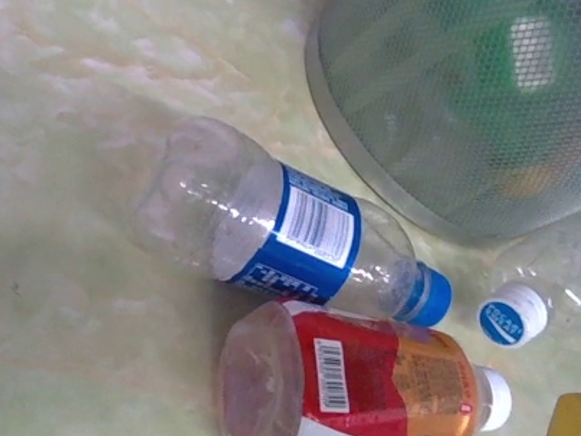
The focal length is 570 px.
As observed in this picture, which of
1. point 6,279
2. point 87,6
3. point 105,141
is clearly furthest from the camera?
point 87,6

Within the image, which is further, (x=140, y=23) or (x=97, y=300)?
(x=140, y=23)

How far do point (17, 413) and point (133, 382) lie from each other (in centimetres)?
4.3

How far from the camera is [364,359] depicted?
208 millimetres

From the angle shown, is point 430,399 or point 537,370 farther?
point 537,370

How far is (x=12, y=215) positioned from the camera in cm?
21.9

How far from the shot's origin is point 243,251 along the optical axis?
0.220 meters

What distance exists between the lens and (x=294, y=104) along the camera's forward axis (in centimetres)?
34.6

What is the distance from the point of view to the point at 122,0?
30.6cm

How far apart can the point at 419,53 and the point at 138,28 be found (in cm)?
15.1

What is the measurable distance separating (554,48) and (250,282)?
16.4 centimetres

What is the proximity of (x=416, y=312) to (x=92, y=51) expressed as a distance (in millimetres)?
206

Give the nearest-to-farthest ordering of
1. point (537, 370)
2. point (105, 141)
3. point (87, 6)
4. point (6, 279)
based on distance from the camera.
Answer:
1. point (6, 279)
2. point (105, 141)
3. point (87, 6)
4. point (537, 370)

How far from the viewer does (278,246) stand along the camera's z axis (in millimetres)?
222

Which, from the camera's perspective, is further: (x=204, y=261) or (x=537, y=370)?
(x=537, y=370)

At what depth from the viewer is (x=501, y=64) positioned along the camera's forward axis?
0.869 feet

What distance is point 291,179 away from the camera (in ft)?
0.759

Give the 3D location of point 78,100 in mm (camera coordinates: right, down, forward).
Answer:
(-101, -56, 261)

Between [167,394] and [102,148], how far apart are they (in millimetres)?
114

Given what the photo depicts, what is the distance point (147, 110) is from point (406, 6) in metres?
0.143

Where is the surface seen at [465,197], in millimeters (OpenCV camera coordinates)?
(99, -12, 326)

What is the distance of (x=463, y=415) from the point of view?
0.229 metres

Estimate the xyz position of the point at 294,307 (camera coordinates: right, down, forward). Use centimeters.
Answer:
(0.1, 3.2, 20.7)
